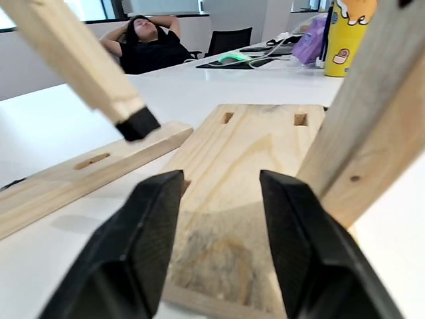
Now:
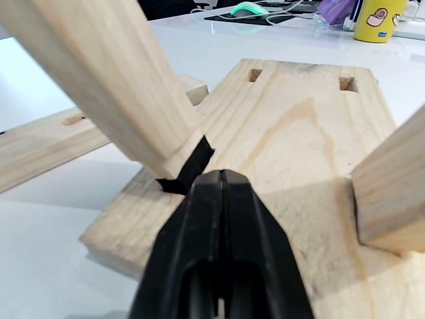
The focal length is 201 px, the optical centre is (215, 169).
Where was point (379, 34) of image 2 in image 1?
[345, 70]
